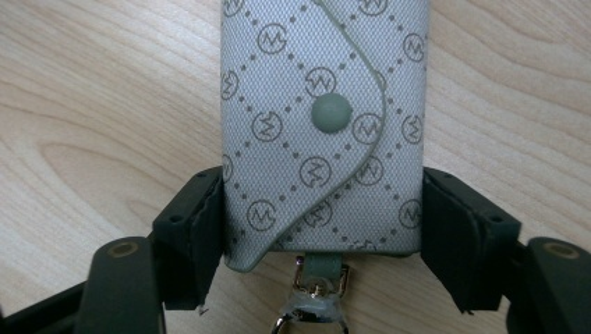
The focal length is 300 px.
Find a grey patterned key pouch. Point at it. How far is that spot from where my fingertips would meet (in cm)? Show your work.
Where the fingertips would meet: at (318, 184), depth ≈ 11.2 cm
Grey patterned key pouch: at (325, 66), depth ≈ 7.2 cm
Forward = object depth - fingertip depth = 7.2 - 11.2 = -4.0 cm
Right of the fingertips ≈ -0.2 cm
Down from the fingertips ≈ -3.1 cm
Straight-line distance = √(forward² + right² + down²) = √((-4.0)² + (-0.2)² + (-3.1)²) = 5.1 cm
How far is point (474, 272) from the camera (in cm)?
6.6
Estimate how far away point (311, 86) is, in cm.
7.3
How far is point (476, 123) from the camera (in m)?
0.108
